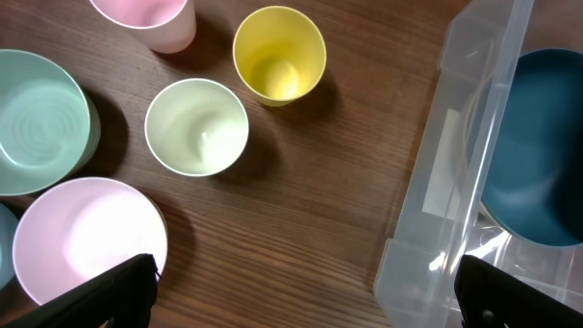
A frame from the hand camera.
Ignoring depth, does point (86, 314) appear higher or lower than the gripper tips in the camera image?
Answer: Point (86, 314) is lower in the camera image.
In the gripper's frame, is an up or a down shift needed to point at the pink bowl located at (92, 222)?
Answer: To aim directly at the pink bowl located at (92, 222), the end effector must shift, in its own frame, down.
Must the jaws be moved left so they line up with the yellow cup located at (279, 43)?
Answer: yes
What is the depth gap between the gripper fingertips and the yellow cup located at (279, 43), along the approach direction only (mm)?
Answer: The along-axis distance from the fingertips to the yellow cup located at (279, 43) works out to 257 millimeters.
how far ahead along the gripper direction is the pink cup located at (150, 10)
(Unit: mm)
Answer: The along-axis distance from the fingertips to the pink cup located at (150, 10) works out to 280 millimeters.
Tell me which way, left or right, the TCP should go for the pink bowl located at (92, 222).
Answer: Aligning the TCP with the pink bowl located at (92, 222) requires a shift to the left.
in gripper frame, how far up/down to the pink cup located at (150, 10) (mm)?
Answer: The up/down move of the end effector in its own frame that lines it up with the pink cup located at (150, 10) is 70 millimeters up.
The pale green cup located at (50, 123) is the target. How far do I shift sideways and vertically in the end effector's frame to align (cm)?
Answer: Aligning the claw with the pale green cup located at (50, 123) in the end effector's frame takes 25.0 centimeters left and 2.9 centimeters down.
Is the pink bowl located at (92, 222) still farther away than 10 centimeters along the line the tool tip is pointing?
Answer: yes
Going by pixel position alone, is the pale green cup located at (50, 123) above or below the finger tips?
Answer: The pale green cup located at (50, 123) appears above the finger tips in the picture.
